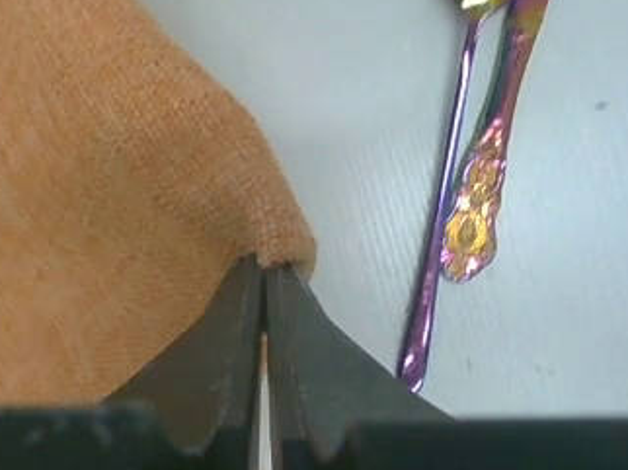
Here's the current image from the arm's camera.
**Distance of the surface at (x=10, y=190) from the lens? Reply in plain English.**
I'd estimate 26.8 cm.

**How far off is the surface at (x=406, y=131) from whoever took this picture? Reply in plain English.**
It's 31.1 cm away.

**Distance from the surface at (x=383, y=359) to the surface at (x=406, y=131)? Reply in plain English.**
Around 9.3 cm.

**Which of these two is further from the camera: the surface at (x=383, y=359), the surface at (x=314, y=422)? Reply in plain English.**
It would be the surface at (x=383, y=359).

